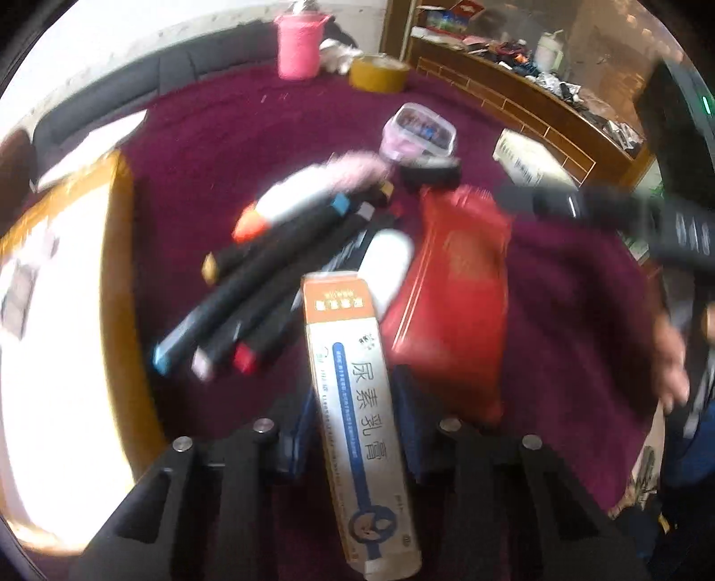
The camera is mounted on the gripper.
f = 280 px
Checking: how far is the point at column 146, row 240 from my camera right now? [metres] Round it.

0.17

Checking: how far is the point at column 429, row 415 from my camera right now? [metres] Round it.

0.08

Checking: how far is the point at column 370, row 73 from my camera right now? [metres] Round it.

0.35

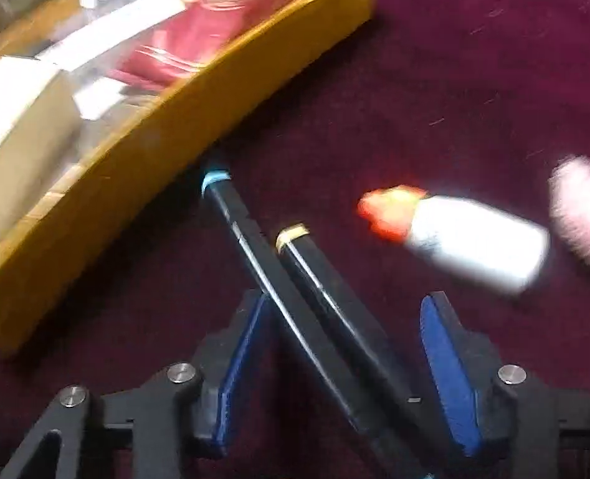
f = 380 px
Checking: how far is the point at column 528, row 41 from my camera right now? [metres] Round it.

0.22

Checking: how far is the point at column 536, row 64 from my camera right now? [metres] Round it.

0.20

Checking: how far is the point at column 499, row 400 from my camera right now? [metres] Round it.

0.07

